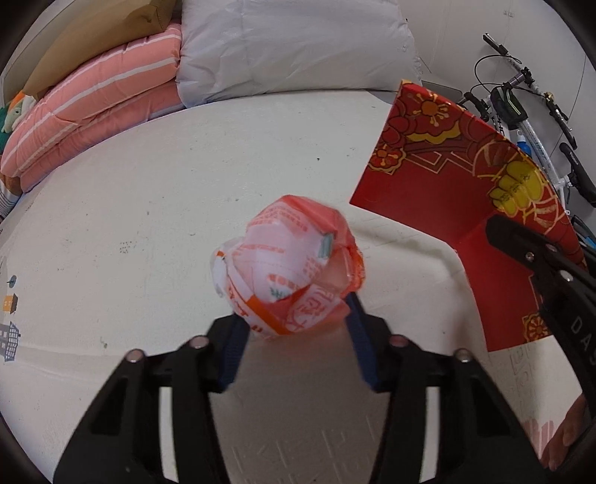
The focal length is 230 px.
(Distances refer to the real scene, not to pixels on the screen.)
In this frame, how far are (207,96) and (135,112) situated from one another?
14.7 centimetres

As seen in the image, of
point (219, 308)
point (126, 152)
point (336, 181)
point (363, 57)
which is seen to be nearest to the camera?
point (219, 308)

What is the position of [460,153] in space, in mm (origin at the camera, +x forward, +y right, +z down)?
(81, 75, -41)

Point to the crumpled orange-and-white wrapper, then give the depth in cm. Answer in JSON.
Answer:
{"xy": [289, 266], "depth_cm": 9.1}

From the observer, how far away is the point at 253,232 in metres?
0.104

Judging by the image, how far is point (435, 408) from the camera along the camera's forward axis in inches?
3.77

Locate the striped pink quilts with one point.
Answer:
(93,112)

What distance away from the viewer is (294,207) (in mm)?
108

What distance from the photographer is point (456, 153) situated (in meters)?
0.082

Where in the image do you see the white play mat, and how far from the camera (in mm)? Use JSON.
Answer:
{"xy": [149, 223], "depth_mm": 172}

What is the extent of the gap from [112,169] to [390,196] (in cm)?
33.5

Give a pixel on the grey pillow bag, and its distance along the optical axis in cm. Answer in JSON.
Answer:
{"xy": [294, 48], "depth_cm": 26.6}

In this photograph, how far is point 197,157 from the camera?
226 mm

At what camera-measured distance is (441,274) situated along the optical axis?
0.490 ft

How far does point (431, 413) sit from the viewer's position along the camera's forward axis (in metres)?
0.095

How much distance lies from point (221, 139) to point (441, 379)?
0.296 metres

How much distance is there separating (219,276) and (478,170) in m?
0.138

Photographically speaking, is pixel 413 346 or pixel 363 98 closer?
pixel 413 346

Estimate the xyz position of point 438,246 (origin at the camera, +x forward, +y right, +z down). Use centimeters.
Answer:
(16.4, 11.4, 0.4)

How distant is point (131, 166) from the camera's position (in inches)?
8.89

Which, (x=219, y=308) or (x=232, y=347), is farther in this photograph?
(x=219, y=308)
